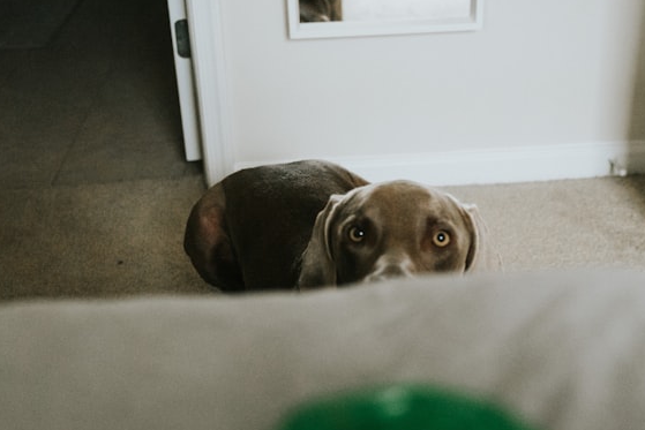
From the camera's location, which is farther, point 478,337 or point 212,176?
point 212,176

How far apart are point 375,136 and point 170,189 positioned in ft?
1.91

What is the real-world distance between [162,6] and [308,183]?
281 cm

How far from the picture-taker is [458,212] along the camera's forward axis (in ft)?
4.57

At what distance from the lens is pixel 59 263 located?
6.91 feet

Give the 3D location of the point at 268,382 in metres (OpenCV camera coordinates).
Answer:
(-0.03, 0.08, 0.42)

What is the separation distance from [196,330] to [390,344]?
0.10 metres

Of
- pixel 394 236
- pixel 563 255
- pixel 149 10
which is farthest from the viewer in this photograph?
pixel 149 10

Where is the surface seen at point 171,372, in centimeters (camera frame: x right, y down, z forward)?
(-7, 8, 43)

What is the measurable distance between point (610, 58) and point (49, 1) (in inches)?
120

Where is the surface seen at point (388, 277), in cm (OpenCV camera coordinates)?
(9, 9, 125)

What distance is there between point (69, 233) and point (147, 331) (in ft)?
6.14

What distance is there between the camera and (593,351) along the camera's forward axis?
434 millimetres

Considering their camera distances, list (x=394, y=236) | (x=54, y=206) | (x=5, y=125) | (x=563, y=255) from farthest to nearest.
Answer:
(x=5, y=125), (x=54, y=206), (x=563, y=255), (x=394, y=236)

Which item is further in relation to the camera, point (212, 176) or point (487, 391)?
point (212, 176)

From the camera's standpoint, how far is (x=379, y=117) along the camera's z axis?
2367mm

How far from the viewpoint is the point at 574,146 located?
2421 mm

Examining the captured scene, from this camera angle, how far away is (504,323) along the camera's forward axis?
1.48 feet

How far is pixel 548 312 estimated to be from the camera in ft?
1.50

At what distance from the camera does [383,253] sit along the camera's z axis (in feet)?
4.37

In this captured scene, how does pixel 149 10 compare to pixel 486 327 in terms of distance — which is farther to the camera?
pixel 149 10

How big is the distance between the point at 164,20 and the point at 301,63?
1.91 m

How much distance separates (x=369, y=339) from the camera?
441 millimetres
